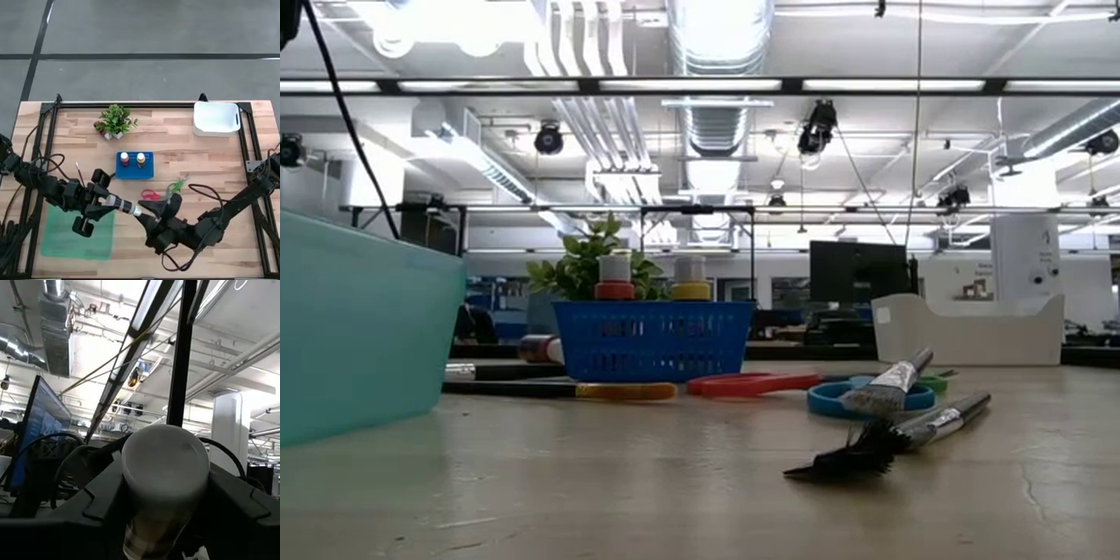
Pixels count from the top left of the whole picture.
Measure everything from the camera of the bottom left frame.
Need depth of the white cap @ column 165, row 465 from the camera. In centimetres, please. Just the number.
8
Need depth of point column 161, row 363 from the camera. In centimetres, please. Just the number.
389
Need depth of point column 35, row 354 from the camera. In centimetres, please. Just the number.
386
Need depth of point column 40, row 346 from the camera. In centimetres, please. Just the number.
398
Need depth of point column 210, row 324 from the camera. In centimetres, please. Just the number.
300
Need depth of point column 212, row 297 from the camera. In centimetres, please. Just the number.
248
